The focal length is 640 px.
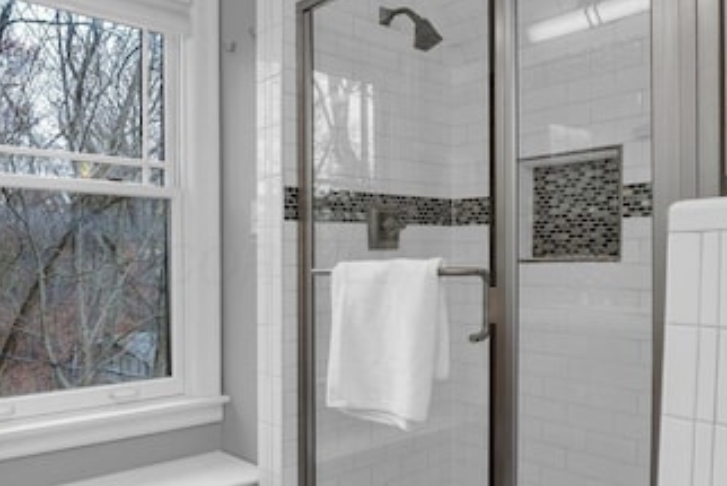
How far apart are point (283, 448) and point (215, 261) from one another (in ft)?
2.46

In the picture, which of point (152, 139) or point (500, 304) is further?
point (152, 139)

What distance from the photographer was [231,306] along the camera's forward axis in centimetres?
237

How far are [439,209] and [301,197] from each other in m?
0.45

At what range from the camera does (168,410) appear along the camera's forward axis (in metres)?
2.20

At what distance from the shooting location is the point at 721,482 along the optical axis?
43.4 inches

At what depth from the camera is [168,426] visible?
2210 mm

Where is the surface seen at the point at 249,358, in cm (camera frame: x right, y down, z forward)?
(-43, 42, 228)

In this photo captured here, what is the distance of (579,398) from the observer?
2.22 meters

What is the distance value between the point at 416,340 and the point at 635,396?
75 centimetres

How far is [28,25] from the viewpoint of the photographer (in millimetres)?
2014

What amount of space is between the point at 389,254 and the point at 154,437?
3.51 feet

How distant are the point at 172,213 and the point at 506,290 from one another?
4.31 ft

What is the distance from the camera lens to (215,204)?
2.39 meters

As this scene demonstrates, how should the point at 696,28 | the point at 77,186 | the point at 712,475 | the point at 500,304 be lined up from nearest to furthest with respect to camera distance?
the point at 712,475
the point at 696,28
the point at 500,304
the point at 77,186

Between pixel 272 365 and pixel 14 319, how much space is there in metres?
0.87

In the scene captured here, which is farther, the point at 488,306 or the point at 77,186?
the point at 77,186

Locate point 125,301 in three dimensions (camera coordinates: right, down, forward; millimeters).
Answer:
(-884, 217, 2223)

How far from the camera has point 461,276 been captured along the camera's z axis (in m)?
1.72

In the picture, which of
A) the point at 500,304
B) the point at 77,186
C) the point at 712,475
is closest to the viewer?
the point at 712,475

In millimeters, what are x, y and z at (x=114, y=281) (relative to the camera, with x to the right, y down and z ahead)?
(-913, 140, 2188)

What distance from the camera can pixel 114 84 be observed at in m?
2.22

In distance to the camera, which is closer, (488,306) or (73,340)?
(488,306)
